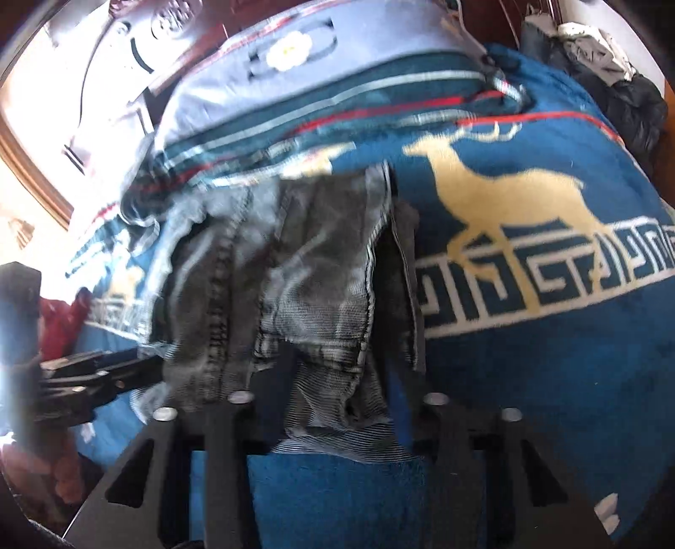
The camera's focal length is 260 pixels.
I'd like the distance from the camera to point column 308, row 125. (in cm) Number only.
32.0
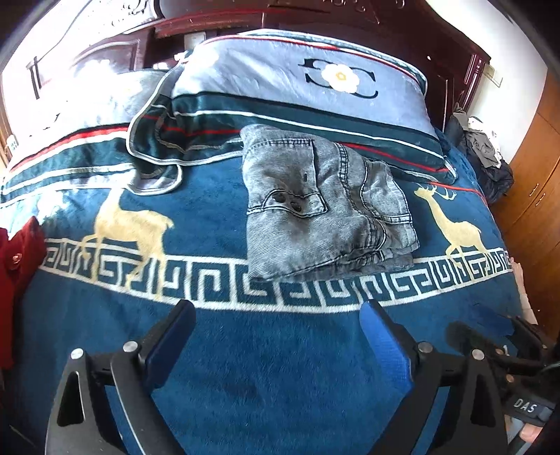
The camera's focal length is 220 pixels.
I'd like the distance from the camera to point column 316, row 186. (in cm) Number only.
25.6
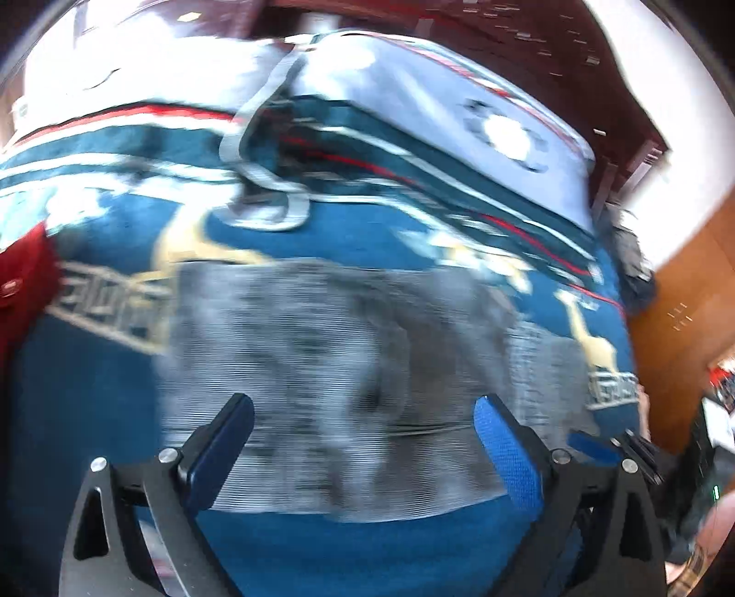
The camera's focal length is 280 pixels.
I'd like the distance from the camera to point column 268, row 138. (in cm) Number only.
26.3
